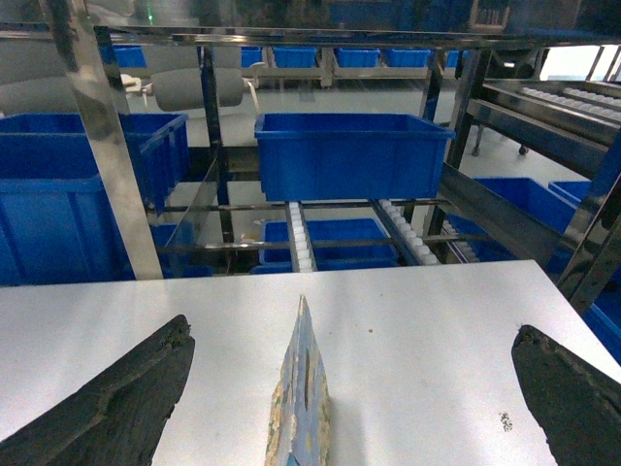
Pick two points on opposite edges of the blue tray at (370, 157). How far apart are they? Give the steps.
Real size ≈ 43.6 cm
Edges: (259, 157), (442, 157)
Size in pixels = 442 - 259 = 183 px
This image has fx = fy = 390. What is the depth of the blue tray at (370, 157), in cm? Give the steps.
Distance from the camera = focal length * real size / size in pixels = 390 * 43.6 / 183 = 92.9 cm
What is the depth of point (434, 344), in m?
0.451
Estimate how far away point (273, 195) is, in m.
0.939
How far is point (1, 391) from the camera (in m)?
0.396
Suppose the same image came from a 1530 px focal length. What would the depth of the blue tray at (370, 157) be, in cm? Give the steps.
Distance from the camera = focal length * real size / size in pixels = 1530 * 43.6 / 183 = 364.5 cm
